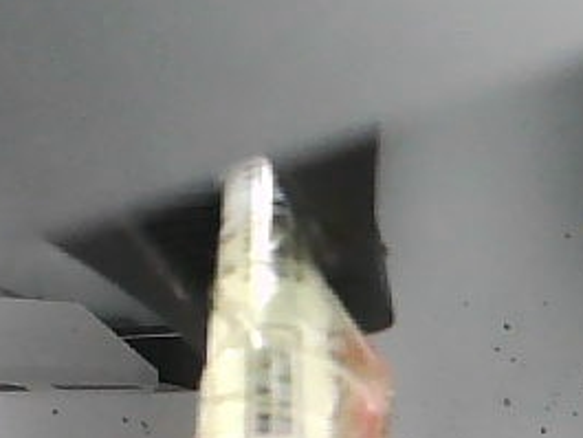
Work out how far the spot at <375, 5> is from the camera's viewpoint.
8.7 centimeters.

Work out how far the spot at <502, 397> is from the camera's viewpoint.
105.5 centimeters.

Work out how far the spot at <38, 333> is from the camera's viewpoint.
81.8 centimeters.

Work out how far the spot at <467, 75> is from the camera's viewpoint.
9.6 centimeters.

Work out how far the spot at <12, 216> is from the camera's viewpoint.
10.2 centimeters.

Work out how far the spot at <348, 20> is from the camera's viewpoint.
8.8 centimeters.

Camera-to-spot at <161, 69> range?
9.1 centimeters.

